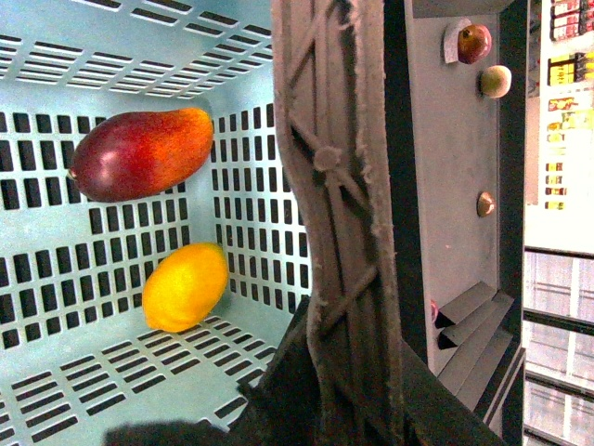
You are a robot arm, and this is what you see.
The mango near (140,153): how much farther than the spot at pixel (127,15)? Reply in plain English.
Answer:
How much farther the mango near (140,153) is than the spot at pixel (127,15) from the camera: 8 centimetres.
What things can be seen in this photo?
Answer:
There is a pale slotted basket holding a red fruit and a yellow fruit, a dark bar across the view, a grey surface with a few small roundish objects on it, and colourful items in the background.
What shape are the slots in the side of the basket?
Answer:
The slots are narrow rectangles.
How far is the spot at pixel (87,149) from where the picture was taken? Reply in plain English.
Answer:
The spot at pixel (87,149) has a depth from the camera of 26 centimetres.
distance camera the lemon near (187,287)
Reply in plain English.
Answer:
Along the camera's viewing axis, the lemon near (187,287) is 32 centimetres out.
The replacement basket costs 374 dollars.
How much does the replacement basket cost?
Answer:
The replacement basket costs 374 dollars.
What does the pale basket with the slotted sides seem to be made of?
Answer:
It seems to be made of plastic.
